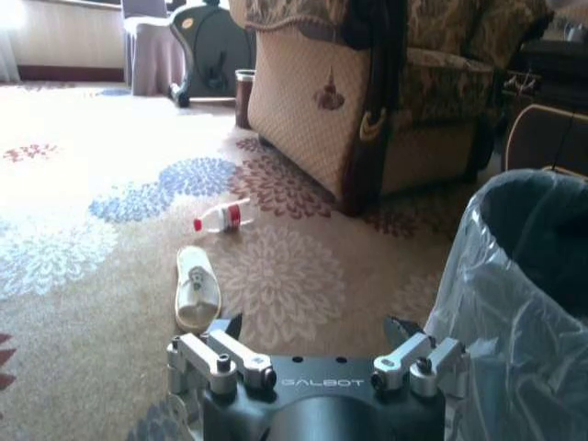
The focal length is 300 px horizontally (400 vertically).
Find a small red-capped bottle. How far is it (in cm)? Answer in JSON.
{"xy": [220, 218], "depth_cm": 97.0}
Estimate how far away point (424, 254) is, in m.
0.995
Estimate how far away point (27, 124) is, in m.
1.610
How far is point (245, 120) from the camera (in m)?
1.899
